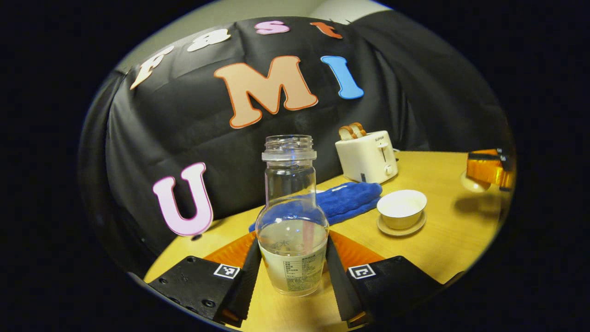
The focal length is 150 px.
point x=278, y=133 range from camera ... 51.9 cm.
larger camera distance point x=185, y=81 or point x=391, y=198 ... Point x=185, y=81.
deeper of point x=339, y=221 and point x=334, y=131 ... Point x=334, y=131.
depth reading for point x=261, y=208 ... 50.6 cm.
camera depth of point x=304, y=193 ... 10.0 cm.
